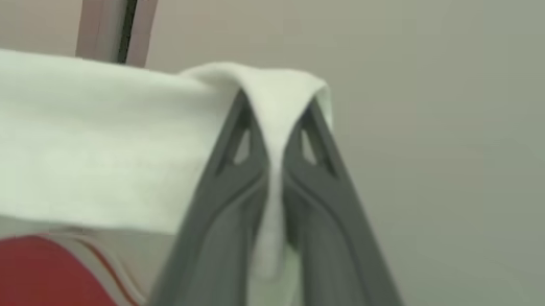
Could you estimate how far point (452, 123) is from the camera? -> 460 mm
What's the depth of point (417, 88) in this frame? -> 448 mm
Would you say point (430, 277) sits under 400 mm away from the camera? -> no
Depth estimate for point (348, 100), please. -> 462 mm
Could you tell me how far apart point (452, 123) and point (430, 277) really are? -> 175 mm
Depth to point (133, 46), please. -> 461 mm
What's the depth to point (252, 26)? -> 437 mm
what is distance of point (276, 60) to the camera -> 449 mm
